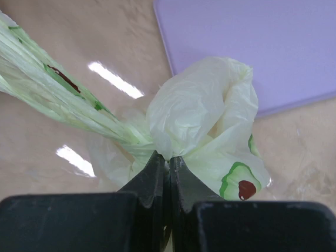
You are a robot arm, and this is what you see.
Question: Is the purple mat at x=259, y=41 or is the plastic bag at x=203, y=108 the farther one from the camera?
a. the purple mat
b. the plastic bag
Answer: a.

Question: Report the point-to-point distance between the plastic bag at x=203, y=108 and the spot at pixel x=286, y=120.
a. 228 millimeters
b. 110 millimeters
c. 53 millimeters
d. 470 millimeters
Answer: a.

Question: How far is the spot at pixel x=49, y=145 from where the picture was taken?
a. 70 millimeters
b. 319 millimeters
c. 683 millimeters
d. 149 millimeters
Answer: b.

